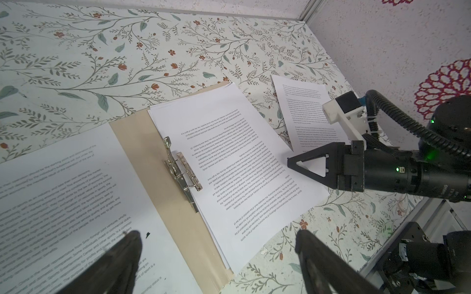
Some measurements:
Suppose the picture is mirrored top-to-bottom. Is the open folder then to the right or left of the files?
1: left
2: right
1
From the camera's perspective, should a hand pushing the open folder sideways away from the gripper start on its right or left side?
1: right
2: left
1
